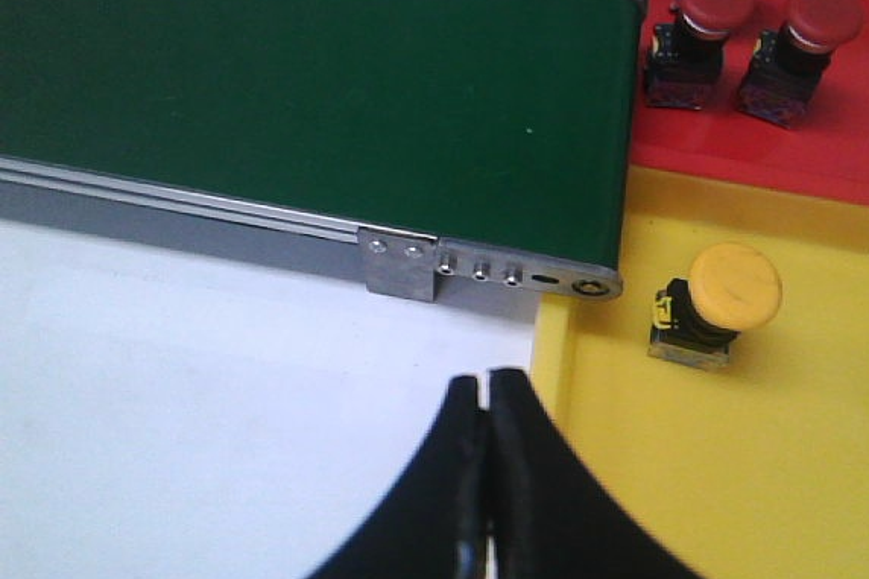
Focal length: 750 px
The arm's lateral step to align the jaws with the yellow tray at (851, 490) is 6.4 in right.
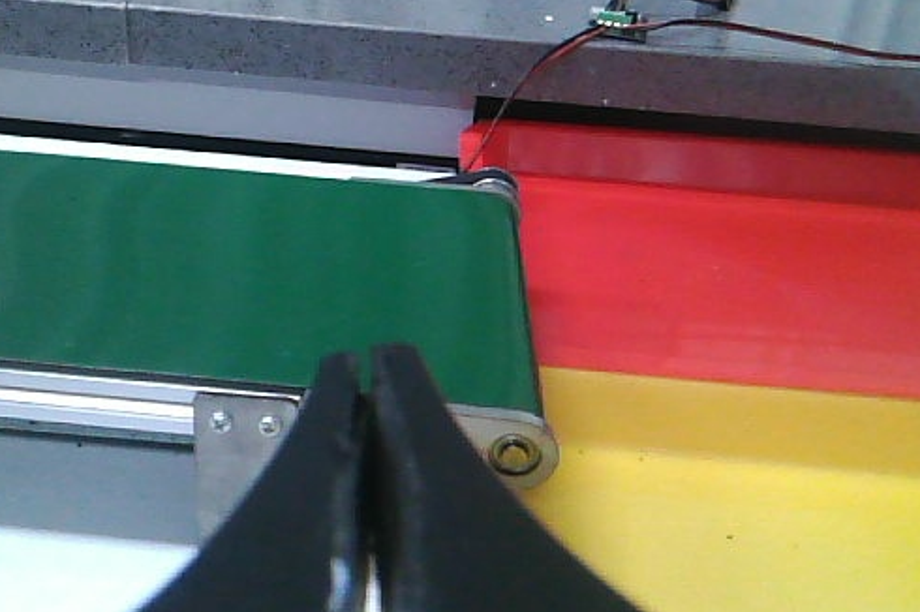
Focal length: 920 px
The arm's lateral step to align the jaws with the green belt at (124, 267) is 3.7 in left.
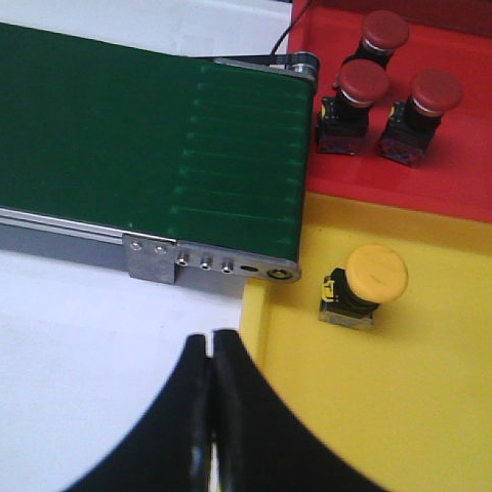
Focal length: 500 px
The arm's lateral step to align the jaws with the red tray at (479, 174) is 8.9 in right.
